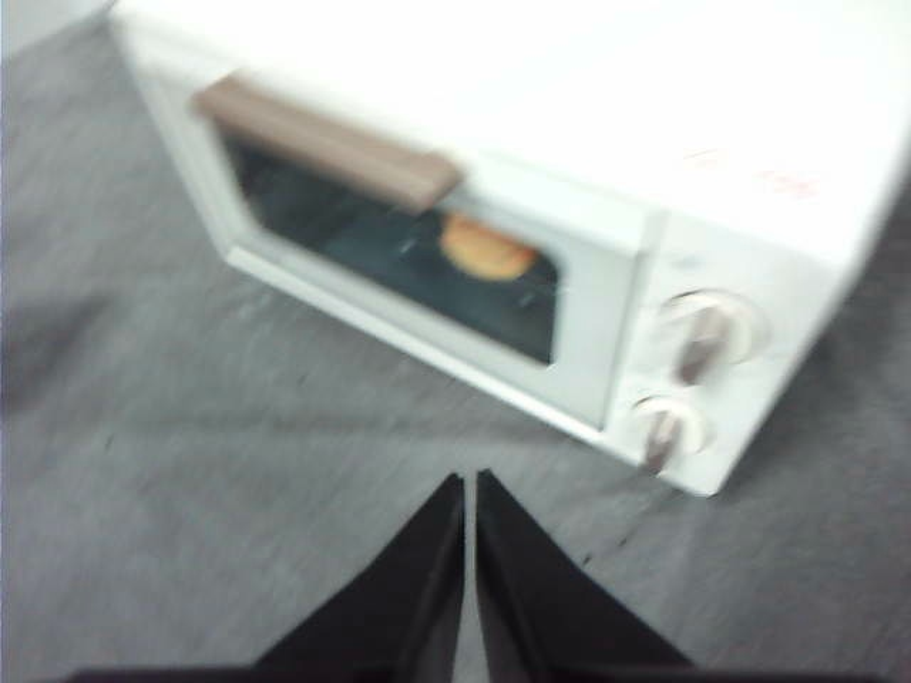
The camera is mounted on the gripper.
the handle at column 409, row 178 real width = 2.4 cm
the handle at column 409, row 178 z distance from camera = 24.8 cm
